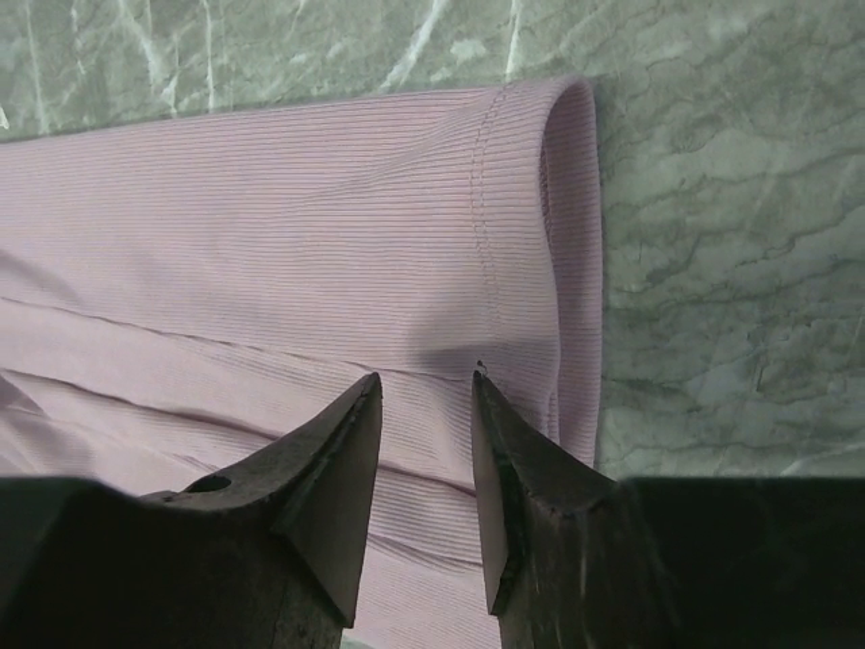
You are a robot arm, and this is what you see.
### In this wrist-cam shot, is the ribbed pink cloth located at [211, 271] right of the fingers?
no

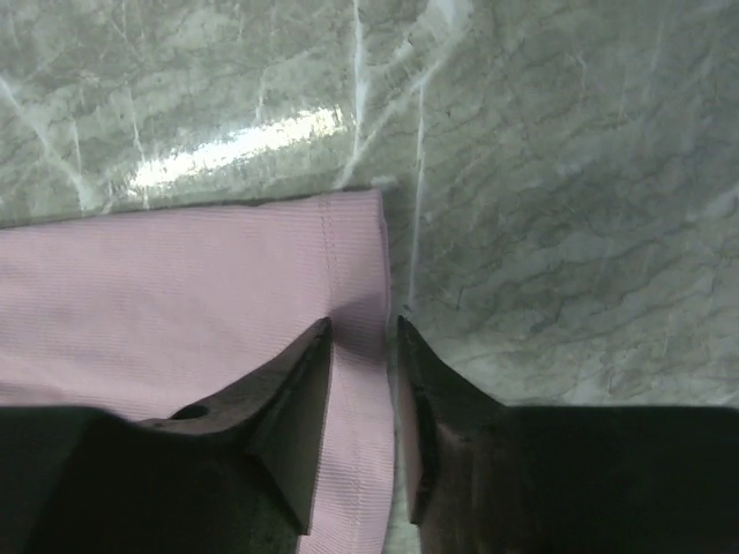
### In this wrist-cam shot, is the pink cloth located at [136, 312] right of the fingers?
no

